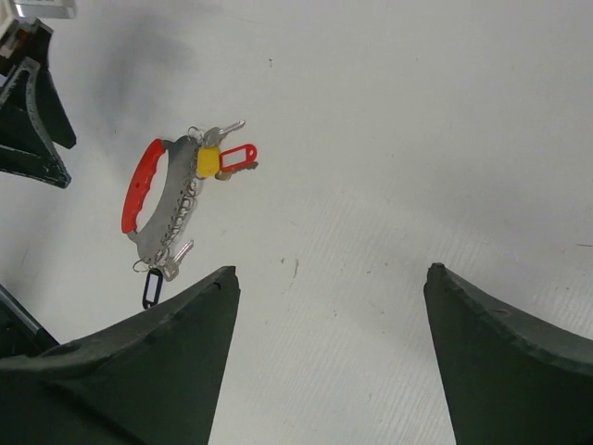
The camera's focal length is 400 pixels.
how far forward must the claw go to be level with the silver key at pixel x=169, y=268 Answer: 16.3 cm
does the gripper need to shift left to line up with the silver key at pixel x=169, y=268
True or false? Answer: true
